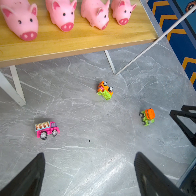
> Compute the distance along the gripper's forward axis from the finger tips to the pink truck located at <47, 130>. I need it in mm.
120 millimetres
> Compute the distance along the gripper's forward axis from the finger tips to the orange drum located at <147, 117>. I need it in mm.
215 millimetres
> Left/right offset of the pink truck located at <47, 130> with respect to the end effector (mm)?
left 91 millimetres
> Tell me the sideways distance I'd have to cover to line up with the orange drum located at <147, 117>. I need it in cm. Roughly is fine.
right 18 centimetres
